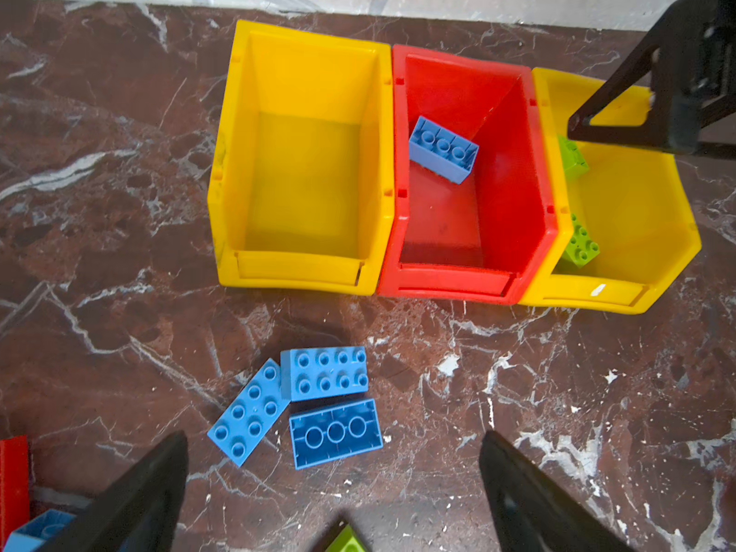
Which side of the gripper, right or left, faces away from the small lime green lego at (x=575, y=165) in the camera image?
left
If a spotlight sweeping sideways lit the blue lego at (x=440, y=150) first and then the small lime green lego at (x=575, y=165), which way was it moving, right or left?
right
